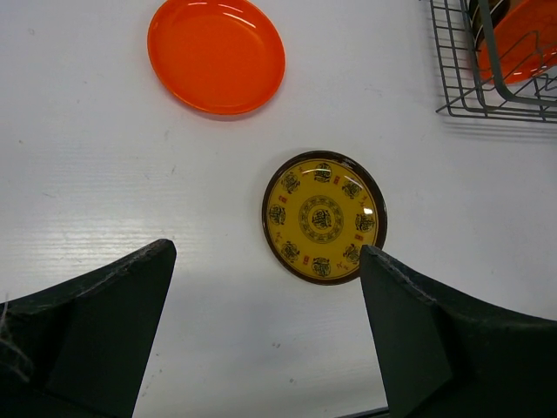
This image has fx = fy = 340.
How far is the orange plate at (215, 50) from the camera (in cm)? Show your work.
Actual span ≈ 15.1 cm
Edges: (150, 57), (285, 57)
Span in pixels = 285 - 150 = 135 px
Distance = focal length · actual span / span in pixels = 340 · 15.1 / 135 = 38.0 cm
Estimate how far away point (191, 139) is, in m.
0.37
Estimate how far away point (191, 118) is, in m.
0.37
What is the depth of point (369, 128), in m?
0.43
